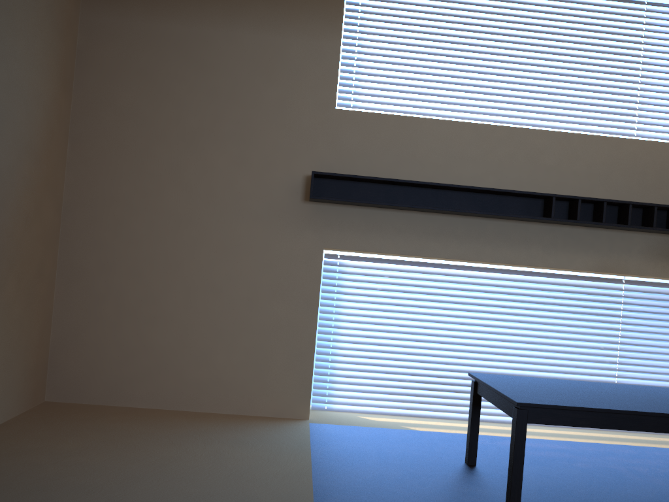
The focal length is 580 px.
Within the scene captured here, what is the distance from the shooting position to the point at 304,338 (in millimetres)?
4692

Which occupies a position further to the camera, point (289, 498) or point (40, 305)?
point (40, 305)

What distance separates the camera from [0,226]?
3.68 m

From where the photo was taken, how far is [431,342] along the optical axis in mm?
5101

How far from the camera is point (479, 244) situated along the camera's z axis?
478cm

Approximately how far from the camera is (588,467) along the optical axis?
13.2ft

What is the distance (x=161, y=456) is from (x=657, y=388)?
130 inches

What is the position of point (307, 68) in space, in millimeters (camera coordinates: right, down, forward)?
(-220, -1603, 4707)

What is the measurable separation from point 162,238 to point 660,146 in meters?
4.20

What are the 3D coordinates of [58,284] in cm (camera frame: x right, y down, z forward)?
(-218, 15, 458)

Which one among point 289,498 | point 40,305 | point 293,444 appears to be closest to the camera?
point 289,498

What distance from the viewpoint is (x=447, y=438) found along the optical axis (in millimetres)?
4470

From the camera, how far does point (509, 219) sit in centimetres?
479

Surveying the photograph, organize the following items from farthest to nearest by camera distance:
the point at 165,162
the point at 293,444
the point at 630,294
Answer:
1. the point at 630,294
2. the point at 165,162
3. the point at 293,444

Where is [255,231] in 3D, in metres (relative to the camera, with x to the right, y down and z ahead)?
(-0.64, -0.28, 4.68)

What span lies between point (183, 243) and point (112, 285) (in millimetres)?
653

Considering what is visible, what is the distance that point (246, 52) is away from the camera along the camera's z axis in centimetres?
468

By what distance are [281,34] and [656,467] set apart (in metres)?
4.36

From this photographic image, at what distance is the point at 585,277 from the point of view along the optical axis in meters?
5.20

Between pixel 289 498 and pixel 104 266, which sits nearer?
pixel 289 498

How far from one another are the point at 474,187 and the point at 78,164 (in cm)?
314

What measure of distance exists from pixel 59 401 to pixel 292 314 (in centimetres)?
195

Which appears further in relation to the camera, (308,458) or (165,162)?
(165,162)
